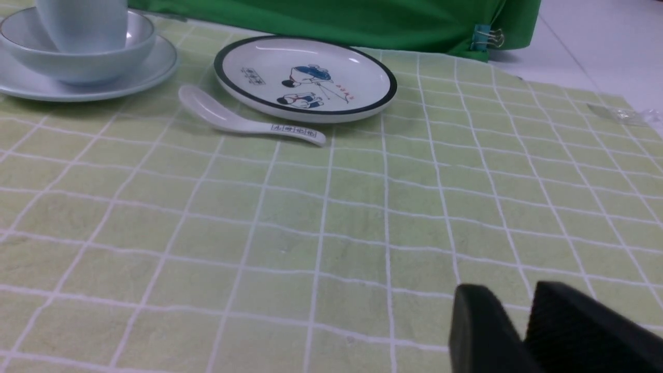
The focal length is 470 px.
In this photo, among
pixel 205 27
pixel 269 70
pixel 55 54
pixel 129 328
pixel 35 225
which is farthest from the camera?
pixel 205 27

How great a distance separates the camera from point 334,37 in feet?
2.017

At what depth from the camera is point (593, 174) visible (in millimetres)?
453

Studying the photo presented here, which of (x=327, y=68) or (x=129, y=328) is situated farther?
(x=327, y=68)

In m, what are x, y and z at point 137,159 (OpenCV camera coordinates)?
(-0.161, -0.028, 0.372)

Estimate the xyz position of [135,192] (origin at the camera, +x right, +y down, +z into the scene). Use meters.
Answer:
(-0.148, -0.002, 0.340)

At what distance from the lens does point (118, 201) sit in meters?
0.330

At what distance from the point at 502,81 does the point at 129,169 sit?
46.3 centimetres

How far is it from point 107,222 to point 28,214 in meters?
0.051

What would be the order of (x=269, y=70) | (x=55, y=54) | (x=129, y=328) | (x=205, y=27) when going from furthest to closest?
(x=205, y=27)
(x=269, y=70)
(x=55, y=54)
(x=129, y=328)

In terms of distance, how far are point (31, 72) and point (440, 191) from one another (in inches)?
15.22

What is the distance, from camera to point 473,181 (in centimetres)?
41.6

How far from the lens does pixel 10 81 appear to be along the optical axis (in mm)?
409

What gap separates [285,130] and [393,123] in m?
0.120

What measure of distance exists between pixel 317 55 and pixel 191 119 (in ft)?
0.599

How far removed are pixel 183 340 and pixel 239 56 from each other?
1.096 ft

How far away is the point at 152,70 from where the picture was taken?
0.448 meters

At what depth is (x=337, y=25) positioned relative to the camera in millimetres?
605

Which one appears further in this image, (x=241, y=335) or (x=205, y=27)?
(x=205, y=27)

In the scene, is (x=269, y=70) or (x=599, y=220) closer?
(x=599, y=220)

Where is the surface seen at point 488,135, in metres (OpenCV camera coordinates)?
(0.152, -0.062, 0.486)

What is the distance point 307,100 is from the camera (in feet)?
1.528

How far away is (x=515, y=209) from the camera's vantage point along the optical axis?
0.391 meters
